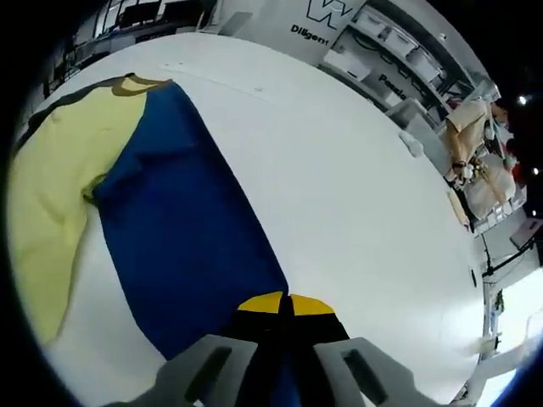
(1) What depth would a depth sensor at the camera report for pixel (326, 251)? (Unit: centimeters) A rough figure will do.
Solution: 16
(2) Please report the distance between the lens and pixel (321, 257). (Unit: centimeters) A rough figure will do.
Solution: 16
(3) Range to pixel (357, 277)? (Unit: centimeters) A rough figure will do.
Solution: 15
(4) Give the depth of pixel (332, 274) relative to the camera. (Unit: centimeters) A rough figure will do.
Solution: 15
